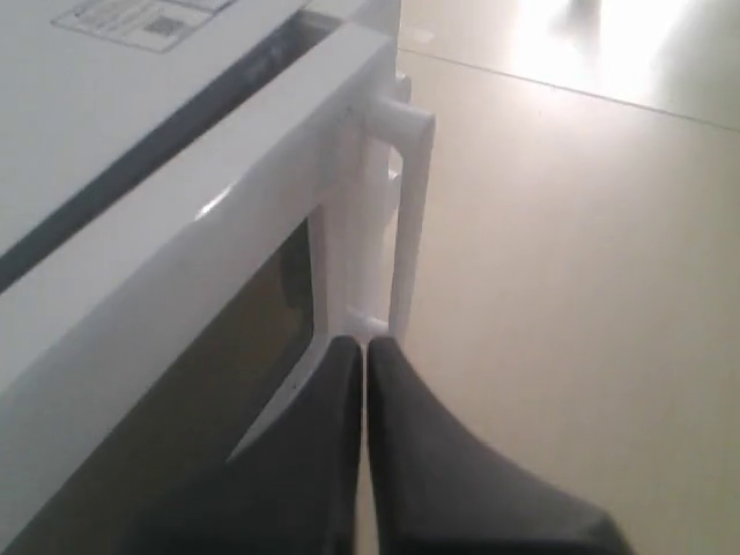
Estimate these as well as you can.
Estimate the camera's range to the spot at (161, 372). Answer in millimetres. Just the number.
199
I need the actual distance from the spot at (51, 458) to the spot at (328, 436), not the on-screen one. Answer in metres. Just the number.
0.128
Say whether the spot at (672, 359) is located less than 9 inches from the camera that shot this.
no
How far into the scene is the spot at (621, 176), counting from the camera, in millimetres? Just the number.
606
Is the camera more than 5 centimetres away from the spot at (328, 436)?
yes
